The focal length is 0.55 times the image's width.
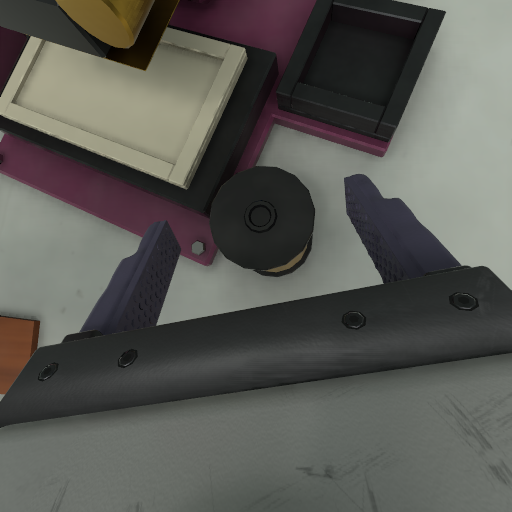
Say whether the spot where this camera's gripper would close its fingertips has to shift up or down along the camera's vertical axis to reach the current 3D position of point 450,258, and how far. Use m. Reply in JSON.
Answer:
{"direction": "down", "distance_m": 0.022}

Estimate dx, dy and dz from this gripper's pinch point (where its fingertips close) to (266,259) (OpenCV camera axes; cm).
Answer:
(0.6, 2.3, 0.6)

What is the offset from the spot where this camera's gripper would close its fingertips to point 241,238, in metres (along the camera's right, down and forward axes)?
(-0.008, 0.011, 0.010)

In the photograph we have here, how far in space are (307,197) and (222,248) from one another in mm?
54

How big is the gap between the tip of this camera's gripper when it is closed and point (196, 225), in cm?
9.1

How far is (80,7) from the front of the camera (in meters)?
0.106

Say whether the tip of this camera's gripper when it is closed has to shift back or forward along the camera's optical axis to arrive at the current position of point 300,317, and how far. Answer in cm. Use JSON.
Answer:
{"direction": "back", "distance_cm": 8.9}

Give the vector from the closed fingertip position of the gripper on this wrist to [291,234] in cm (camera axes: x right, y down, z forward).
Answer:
(1.9, 0.9, 0.5)

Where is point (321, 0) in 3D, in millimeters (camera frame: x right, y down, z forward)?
(48, -186, 212)

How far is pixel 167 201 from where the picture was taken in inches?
9.22

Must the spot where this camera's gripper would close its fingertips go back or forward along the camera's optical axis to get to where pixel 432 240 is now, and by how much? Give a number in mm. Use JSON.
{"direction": "back", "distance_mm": 62}

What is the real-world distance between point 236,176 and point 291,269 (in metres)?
0.086

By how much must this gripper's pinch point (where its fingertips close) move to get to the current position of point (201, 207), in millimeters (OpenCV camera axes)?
(-39, -14, 55)

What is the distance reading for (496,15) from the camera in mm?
221

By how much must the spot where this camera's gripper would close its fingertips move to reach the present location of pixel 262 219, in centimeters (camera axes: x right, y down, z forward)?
(0.3, 0.1, 0.9)

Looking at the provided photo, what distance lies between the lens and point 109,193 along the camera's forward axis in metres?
0.246

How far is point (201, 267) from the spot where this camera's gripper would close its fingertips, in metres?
0.101

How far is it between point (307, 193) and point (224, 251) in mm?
55

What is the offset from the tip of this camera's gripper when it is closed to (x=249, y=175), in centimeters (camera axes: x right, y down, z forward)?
(-0.4, -2.5, 1.3)

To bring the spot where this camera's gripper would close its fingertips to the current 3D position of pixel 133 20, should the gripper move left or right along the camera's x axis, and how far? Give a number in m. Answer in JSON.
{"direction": "left", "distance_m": 0.046}
